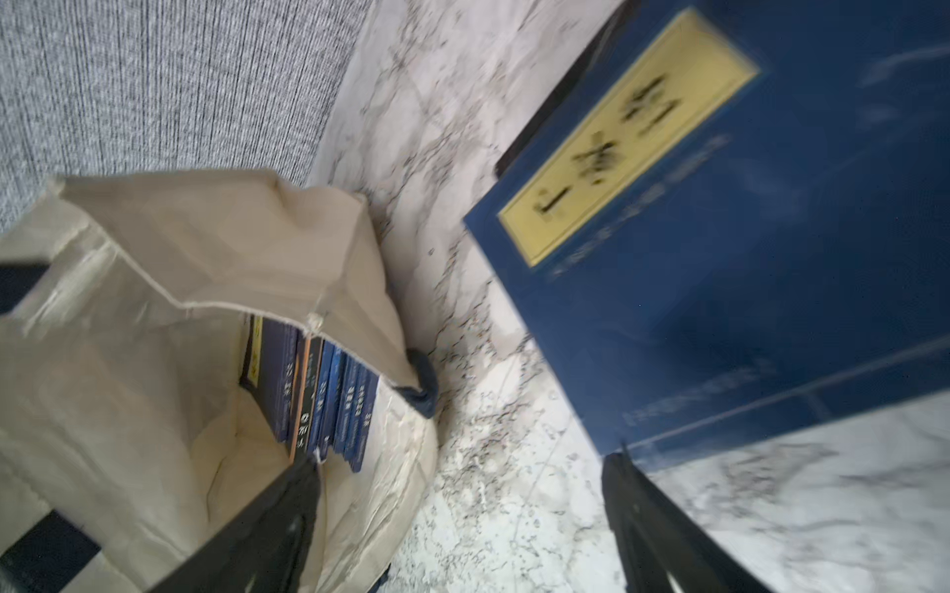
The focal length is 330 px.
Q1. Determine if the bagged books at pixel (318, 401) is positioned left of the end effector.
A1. yes

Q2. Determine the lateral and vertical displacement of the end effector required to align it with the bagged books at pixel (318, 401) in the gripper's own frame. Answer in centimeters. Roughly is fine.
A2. left: 15, then down: 15

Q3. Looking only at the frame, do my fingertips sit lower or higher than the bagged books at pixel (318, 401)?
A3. lower

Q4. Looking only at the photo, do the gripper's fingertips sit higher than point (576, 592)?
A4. yes

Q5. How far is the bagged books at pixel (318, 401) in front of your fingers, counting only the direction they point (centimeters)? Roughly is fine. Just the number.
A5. 19

